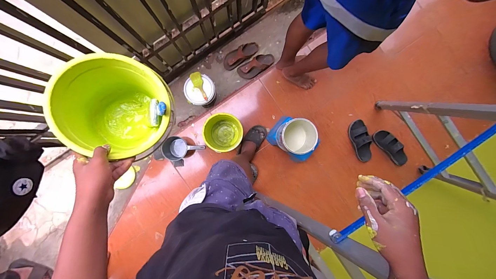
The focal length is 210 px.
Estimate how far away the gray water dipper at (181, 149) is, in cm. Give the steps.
Edges: (168, 137), (204, 149)
True size ≈ 24.2 cm
Size in the image = √((204 - 168)² + (149 - 137)²) = 38 px
Depth = focal length × true size / size in the image = 210 × 24.2 / 38 = 133.7 cm
